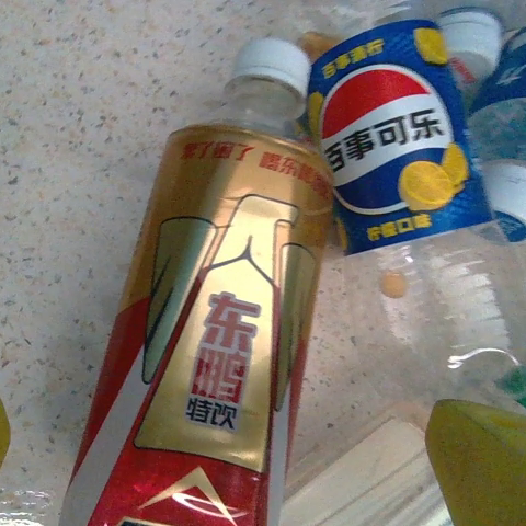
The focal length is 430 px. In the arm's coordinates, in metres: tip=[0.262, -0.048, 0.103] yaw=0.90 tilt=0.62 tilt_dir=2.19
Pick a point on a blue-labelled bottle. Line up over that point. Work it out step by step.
Blue-labelled bottle: pixel (445, 328)
Spot straight below the gripper: (197, 396)
Offset right in the image ≈ 0.090 m
Offset up in the image ≈ 0.018 m
Image right, in the arm's axes = (cos(yaw), sin(yaw)) = (cos(0.90), sin(0.90)) = (0.622, 0.783)
Image up, in the arm's axes = (-sin(yaw), cos(yaw)) = (-0.783, 0.622)
Move = offset right × image right + offset up × image up = 0.090 × (0.622, 0.783) + 0.018 × (-0.783, 0.622) = (0.042, 0.082) m
New position = tip + move = (0.262, -0.048) + (0.042, 0.082) = (0.304, 0.034) m
Length of the move = √(0.042² + 0.082²) = 0.092 m
Lined up before moving (within 0.02 m)? 0.092 ≥ 0.02, so no
